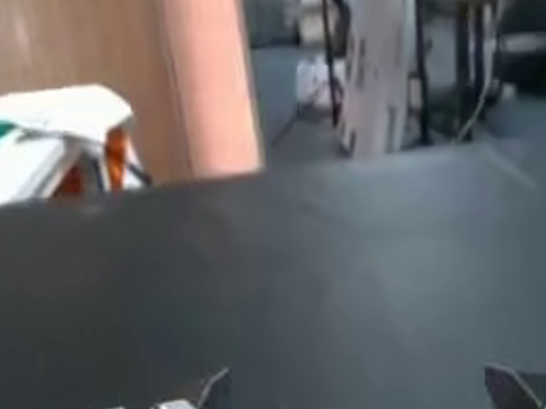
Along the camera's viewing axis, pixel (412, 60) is 2.5 m out.
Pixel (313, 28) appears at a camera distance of 5.7 m.
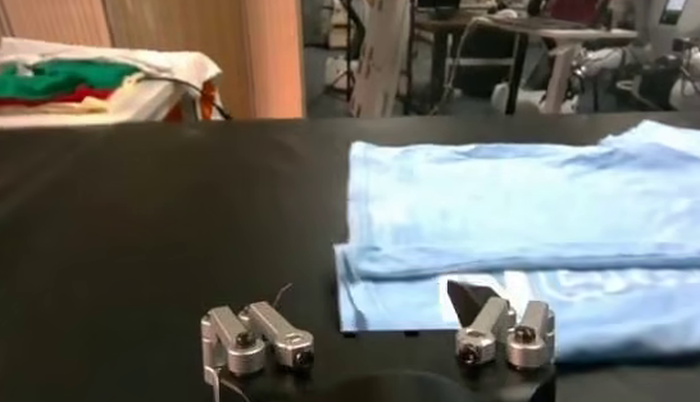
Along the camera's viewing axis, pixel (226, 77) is 1.8 m out.
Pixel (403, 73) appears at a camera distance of 2.3 m.
